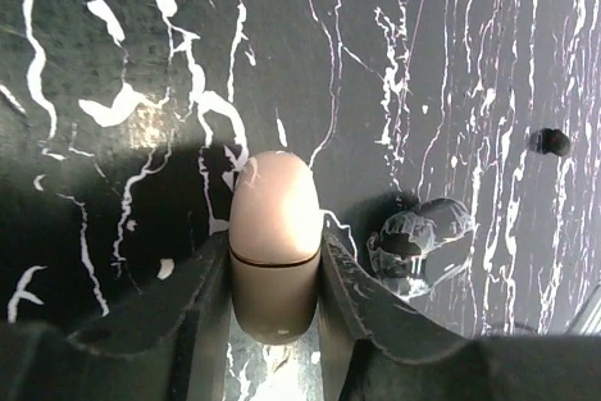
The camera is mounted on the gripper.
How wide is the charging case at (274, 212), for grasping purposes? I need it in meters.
The span of the charging case at (274, 212) from edge to edge is 0.021 m.
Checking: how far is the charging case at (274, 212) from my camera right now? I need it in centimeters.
The distance between the lens and the charging case at (274, 212) is 11.4 cm.
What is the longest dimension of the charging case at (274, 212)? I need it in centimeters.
The longest measurement of the charging case at (274, 212) is around 5.0 cm.
